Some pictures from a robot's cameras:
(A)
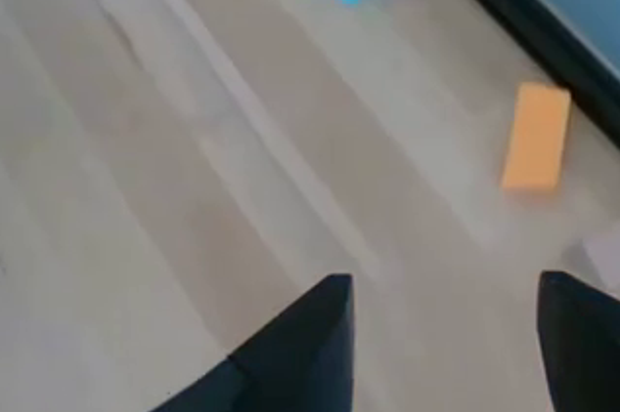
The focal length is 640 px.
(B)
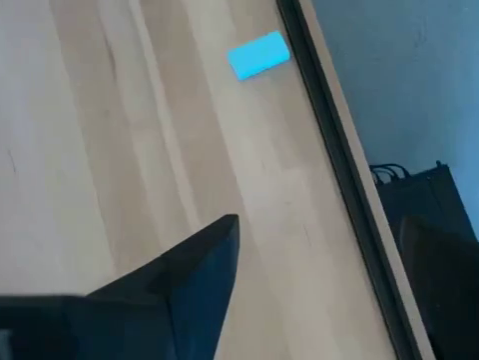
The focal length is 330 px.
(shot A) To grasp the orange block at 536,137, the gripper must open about 30 mm.
